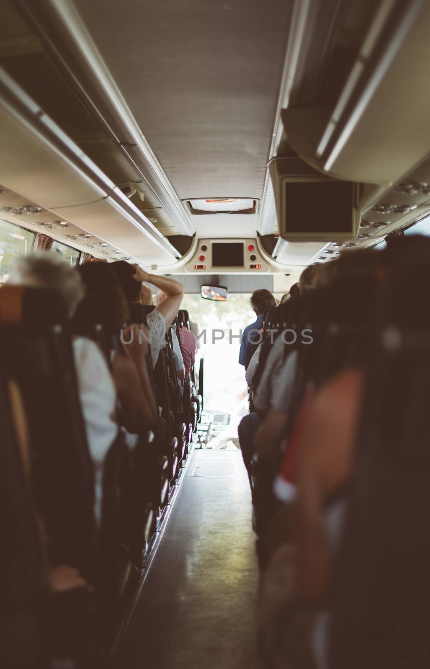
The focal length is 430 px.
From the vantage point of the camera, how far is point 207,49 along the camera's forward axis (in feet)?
8.46

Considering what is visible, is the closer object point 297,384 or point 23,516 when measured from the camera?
point 23,516

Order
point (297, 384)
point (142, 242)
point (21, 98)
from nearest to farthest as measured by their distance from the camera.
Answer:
point (297, 384) → point (21, 98) → point (142, 242)

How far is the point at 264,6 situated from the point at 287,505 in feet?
7.81

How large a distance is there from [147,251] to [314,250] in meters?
2.53

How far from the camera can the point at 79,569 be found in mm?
1531

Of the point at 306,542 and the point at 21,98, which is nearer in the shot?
the point at 306,542

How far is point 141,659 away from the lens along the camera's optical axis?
6.97ft

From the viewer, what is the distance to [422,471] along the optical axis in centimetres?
102

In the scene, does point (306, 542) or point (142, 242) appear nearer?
point (306, 542)

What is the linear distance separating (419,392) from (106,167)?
4534 millimetres

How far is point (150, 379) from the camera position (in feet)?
8.55

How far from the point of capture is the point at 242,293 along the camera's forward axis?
8.23m

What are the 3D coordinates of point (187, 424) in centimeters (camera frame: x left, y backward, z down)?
(32, -503, 104)

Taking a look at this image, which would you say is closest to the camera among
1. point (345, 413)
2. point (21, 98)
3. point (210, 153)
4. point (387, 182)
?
point (345, 413)

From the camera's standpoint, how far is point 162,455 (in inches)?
113

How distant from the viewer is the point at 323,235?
381cm

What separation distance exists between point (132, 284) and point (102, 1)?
1476mm

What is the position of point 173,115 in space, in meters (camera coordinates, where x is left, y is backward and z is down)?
(0.33, -3.46, -1.75)

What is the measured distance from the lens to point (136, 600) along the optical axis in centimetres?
257

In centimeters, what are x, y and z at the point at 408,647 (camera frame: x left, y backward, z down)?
(-57, -128, 92)

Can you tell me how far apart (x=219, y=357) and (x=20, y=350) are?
716 cm

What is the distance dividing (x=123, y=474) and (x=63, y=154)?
2.03 meters
